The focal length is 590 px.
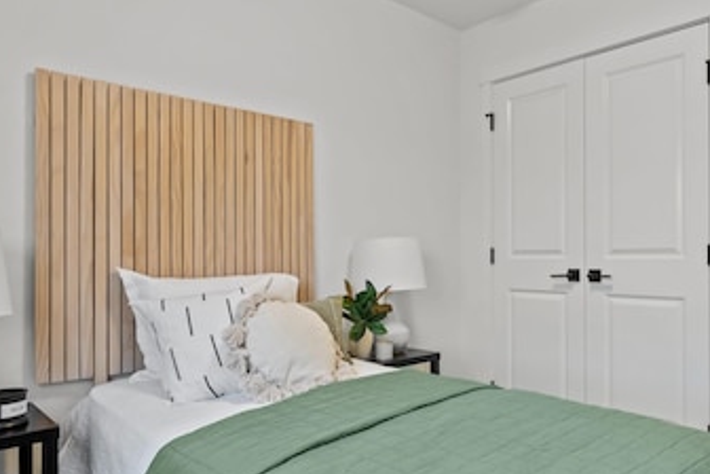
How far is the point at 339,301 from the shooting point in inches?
108

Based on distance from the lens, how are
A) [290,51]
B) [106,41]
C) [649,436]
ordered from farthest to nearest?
1. [290,51]
2. [106,41]
3. [649,436]

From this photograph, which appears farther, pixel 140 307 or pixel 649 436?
pixel 140 307

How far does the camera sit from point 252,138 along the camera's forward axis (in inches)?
109

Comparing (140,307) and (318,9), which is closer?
(140,307)

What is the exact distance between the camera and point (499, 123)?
3.51 metres

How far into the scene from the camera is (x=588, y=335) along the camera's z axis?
9.81ft

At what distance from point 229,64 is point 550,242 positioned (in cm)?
188

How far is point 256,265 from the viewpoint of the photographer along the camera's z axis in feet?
9.04

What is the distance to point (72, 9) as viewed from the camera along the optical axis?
2.40m

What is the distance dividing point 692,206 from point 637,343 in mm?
733

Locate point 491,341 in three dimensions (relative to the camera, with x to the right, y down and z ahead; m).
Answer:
(0.85, 0.65, 3.52)

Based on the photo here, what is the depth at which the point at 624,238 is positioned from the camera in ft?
9.29

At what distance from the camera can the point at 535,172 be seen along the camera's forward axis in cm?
329

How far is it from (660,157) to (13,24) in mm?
2708

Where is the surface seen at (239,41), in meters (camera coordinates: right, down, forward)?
(-0.49, -0.88, 2.81)

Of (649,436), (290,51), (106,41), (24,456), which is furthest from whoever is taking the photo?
(290,51)

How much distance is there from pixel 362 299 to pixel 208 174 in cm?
86

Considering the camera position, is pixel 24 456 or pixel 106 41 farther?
pixel 106 41

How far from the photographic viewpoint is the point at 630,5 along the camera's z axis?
2.82m

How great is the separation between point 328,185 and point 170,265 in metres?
0.92

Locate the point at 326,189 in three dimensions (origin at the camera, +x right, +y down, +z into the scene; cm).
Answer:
(-12, -24, 307)

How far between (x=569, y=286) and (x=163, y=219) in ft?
6.74
